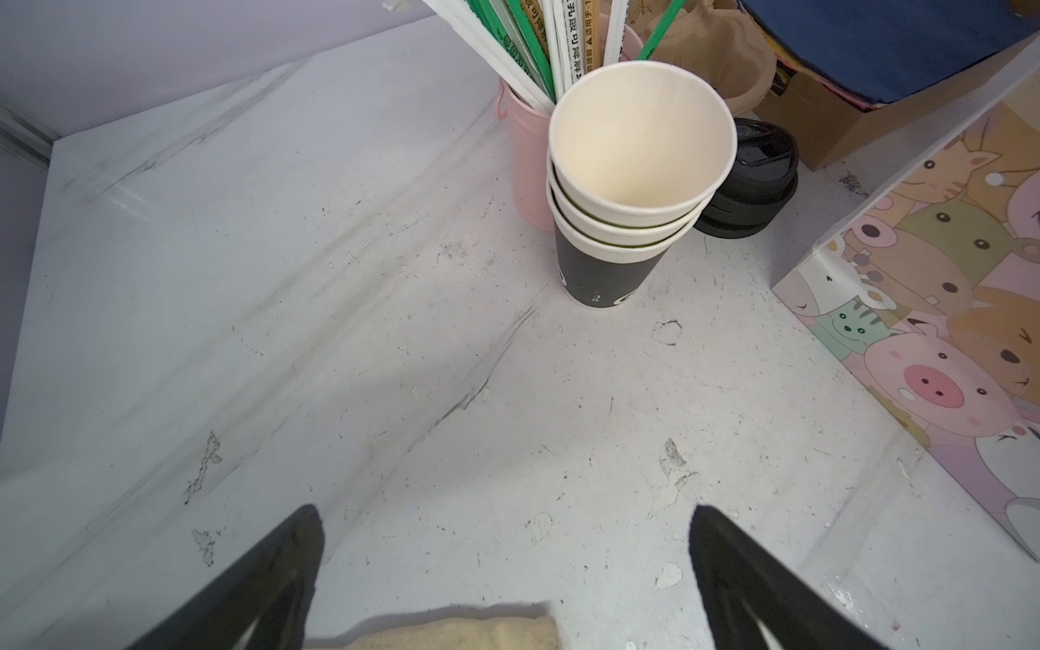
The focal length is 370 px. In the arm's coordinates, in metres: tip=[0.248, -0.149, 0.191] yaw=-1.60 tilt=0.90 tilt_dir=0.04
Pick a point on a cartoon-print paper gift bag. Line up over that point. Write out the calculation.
Cartoon-print paper gift bag: at (915, 292)
Spot straight below the gripper: (532, 509)
Gap right in the picture ≈ 0.215 m
Gap up in the picture ≈ 0.102 m
Picture right, in the arm's axes = (cos(yaw), sin(yaw)) = (cos(-1.60), sin(-1.60)) = (-0.029, -1.000)
Picture up, in the arm's axes = (-sin(yaw), cos(yaw)) = (1.000, -0.029)
Move = gap right × picture right + gap up × picture up = 0.215 × (-0.029, -1.000) + 0.102 × (1.000, -0.029) = (0.096, -0.218) m
Goal = tip + move = (0.248, -0.149) + (0.096, -0.218) = (0.344, -0.367) m
Length of the move = √(0.096² + (-0.218)²) = 0.238 m
Lined up already (within 0.02 m)? 0.238 ≥ 0.02, so no
